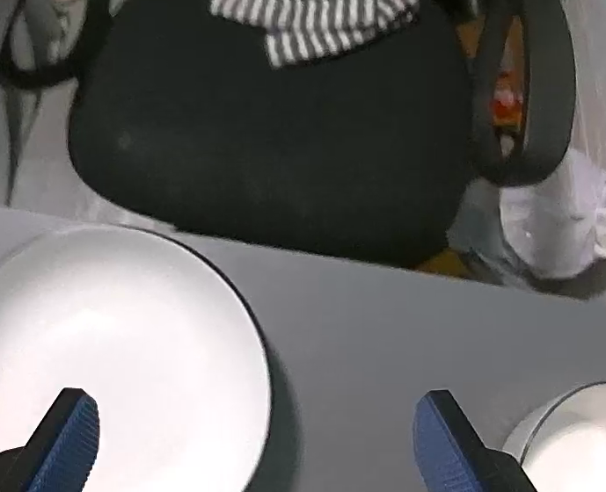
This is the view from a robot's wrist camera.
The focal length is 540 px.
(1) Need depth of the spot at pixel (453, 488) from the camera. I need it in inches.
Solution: 3.7 inches
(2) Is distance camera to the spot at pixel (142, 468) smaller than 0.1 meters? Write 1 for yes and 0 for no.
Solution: 0
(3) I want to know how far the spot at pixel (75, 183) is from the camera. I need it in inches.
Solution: 41.6 inches
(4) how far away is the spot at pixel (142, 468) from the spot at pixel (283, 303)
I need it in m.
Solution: 0.124 meters
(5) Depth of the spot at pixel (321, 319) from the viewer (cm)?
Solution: 30.9 centimeters
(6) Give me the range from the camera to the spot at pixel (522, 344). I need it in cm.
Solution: 31.3 centimeters
